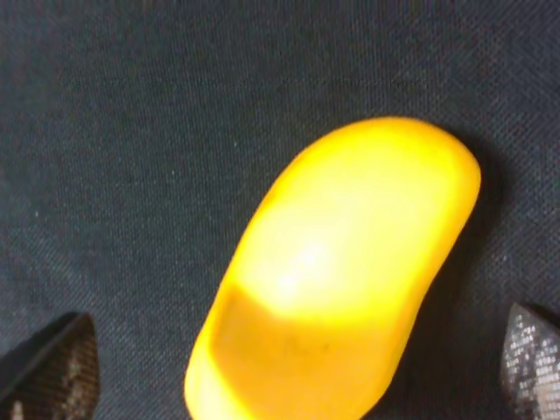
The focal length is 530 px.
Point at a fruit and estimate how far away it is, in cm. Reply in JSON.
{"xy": [337, 272], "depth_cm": 14.4}
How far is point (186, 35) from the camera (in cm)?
20.4
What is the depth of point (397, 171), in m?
0.15
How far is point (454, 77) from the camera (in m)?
0.18
